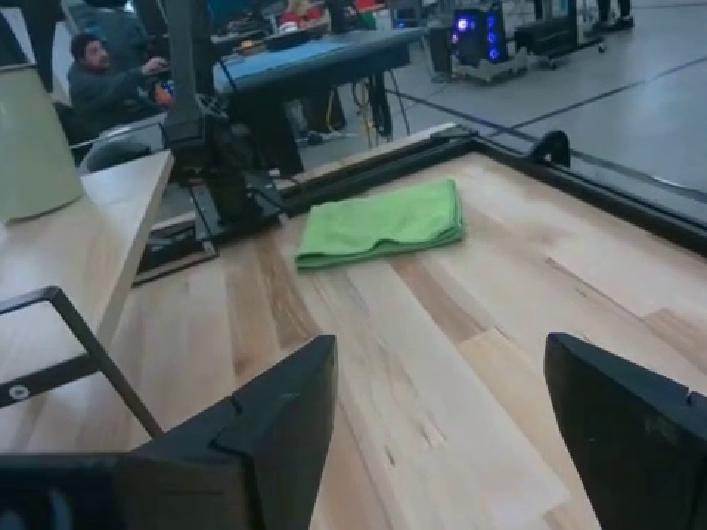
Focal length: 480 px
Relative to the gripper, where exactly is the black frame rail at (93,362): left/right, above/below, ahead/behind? 150 mm to the left, 62 mm down, 94 mm forward
